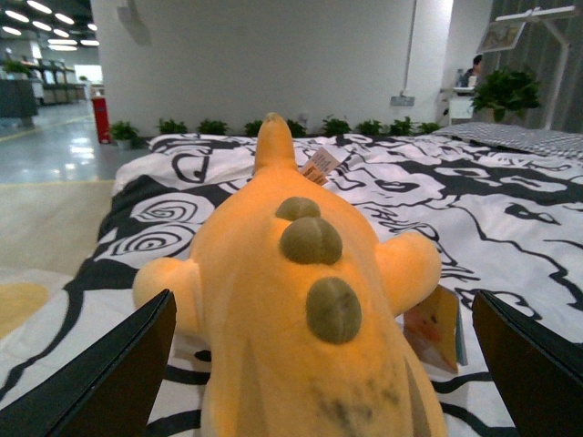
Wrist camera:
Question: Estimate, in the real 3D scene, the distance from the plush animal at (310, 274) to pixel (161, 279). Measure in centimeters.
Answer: 11.2 cm

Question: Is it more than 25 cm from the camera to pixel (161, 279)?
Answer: nope

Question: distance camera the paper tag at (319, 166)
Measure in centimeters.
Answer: 29.5 cm

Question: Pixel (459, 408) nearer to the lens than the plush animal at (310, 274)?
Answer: nope

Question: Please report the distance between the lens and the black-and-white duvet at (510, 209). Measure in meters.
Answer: 0.584 m

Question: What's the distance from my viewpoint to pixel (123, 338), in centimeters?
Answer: 7.9 cm

